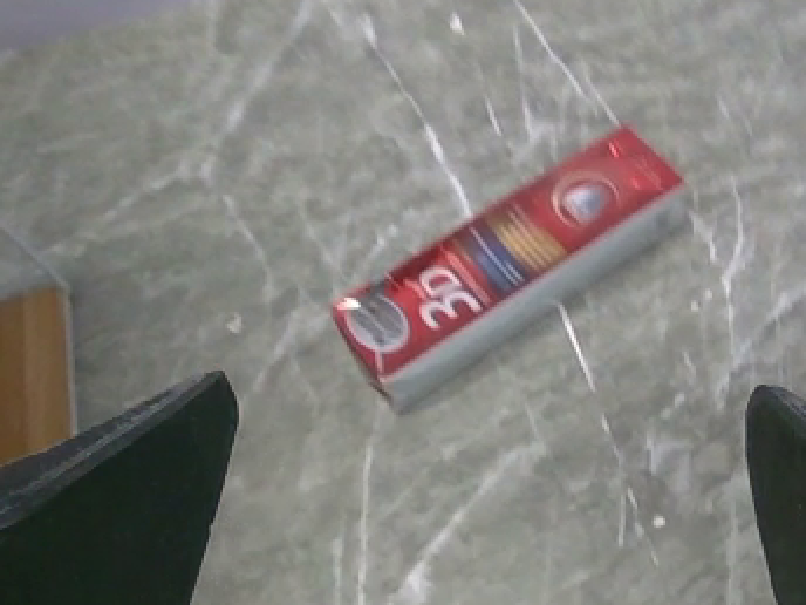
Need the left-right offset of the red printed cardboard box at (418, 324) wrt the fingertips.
left by 5.0 cm
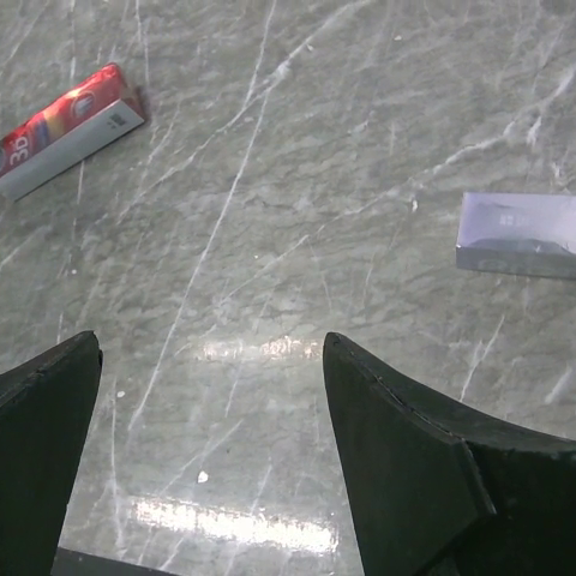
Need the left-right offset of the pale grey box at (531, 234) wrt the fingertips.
right by 18.2 cm
